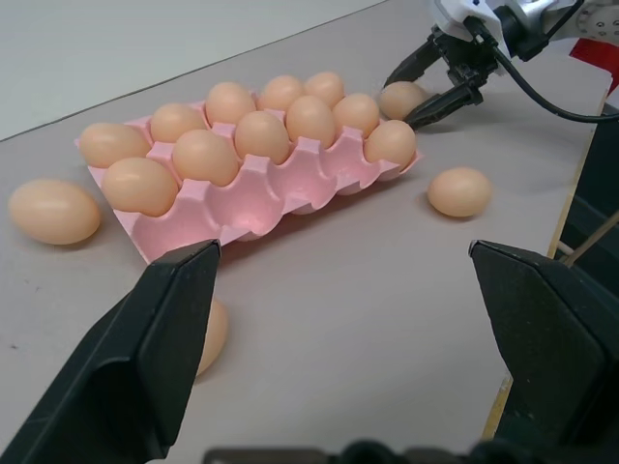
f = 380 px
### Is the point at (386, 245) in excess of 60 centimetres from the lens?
No

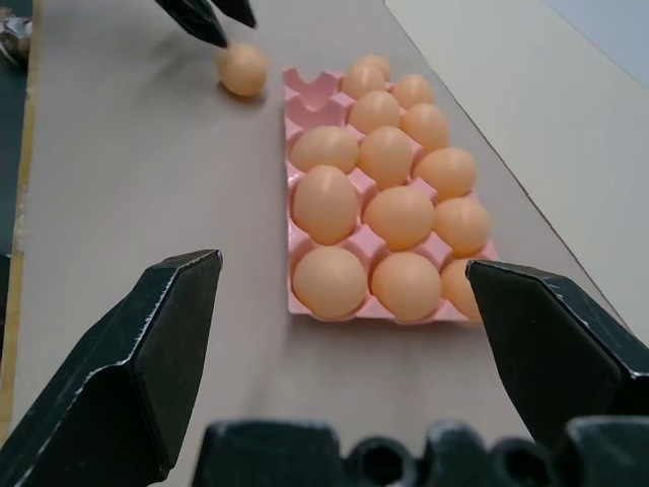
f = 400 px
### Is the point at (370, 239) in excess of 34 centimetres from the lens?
No

